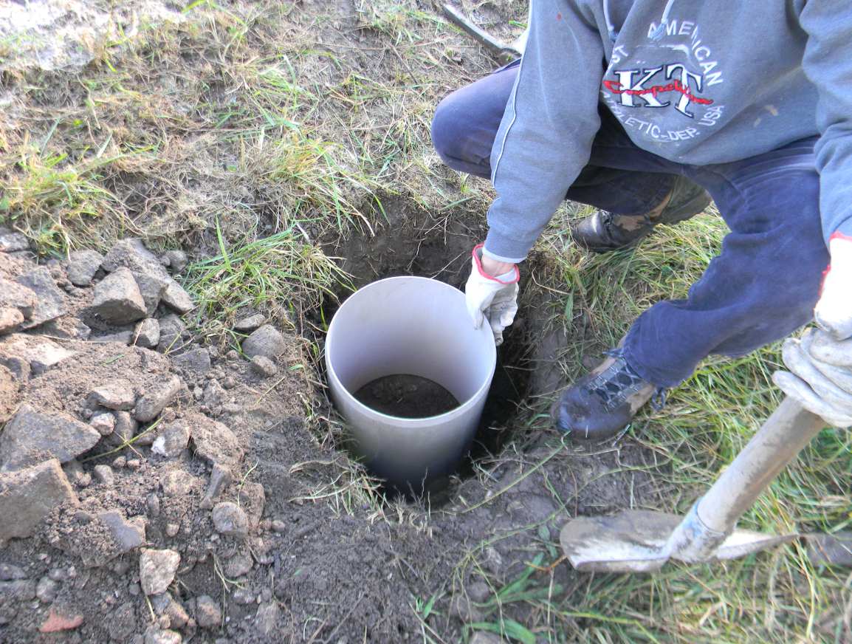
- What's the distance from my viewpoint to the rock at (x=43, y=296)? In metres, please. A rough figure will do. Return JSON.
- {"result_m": 1.46}
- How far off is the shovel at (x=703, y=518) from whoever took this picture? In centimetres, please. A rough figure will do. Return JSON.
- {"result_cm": 123}
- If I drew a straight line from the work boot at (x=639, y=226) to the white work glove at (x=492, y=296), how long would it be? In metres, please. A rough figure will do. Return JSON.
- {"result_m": 0.39}
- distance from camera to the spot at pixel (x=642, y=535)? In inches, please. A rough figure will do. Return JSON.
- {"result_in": 54}
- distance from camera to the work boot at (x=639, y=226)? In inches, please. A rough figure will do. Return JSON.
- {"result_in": 67}
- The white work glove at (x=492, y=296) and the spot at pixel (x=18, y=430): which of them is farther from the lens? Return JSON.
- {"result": "white work glove at (x=492, y=296)"}
